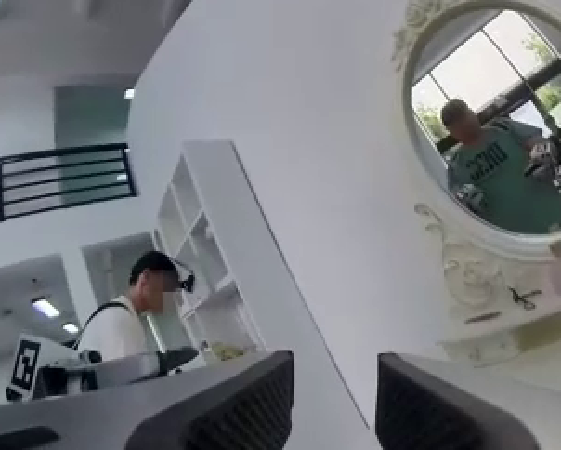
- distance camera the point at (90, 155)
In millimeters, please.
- 3511 millimeters
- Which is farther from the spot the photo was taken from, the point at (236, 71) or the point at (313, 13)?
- The point at (236, 71)
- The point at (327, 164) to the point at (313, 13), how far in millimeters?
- 524 millimeters
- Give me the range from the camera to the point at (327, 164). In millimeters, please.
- 913 millimeters
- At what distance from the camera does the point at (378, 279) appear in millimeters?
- 846 millimeters
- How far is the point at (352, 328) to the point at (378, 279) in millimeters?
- 259 millimeters
